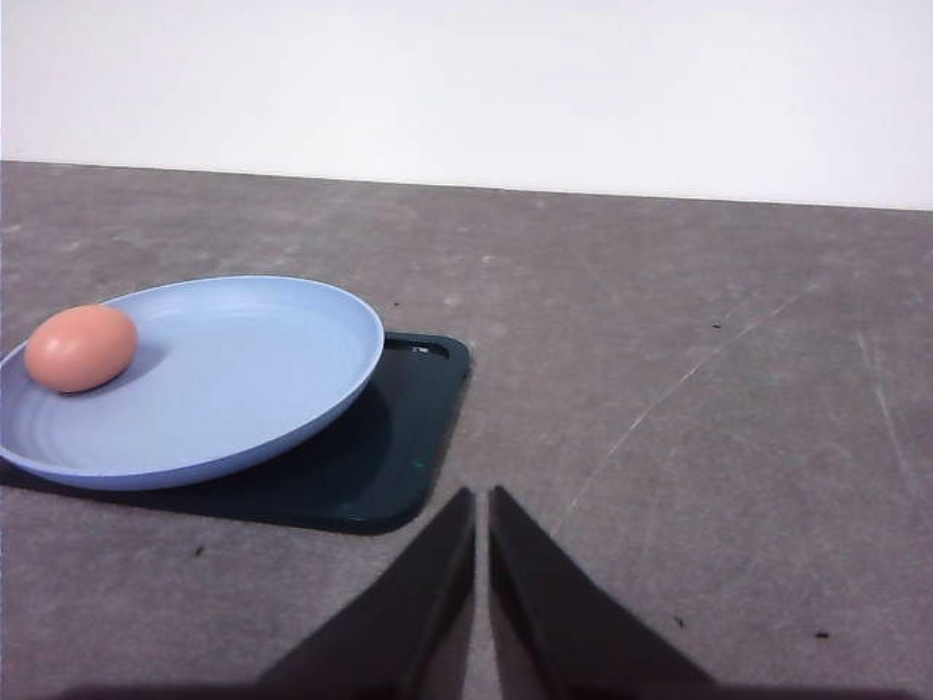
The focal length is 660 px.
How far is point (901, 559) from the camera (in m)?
0.283
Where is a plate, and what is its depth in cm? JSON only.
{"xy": [219, 388], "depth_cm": 36.6}
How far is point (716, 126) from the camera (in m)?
0.667
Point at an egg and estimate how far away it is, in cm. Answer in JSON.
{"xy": [82, 347], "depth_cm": 34.3}
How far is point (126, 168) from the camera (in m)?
0.757
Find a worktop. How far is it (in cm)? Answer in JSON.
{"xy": [700, 438], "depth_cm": 35.2}
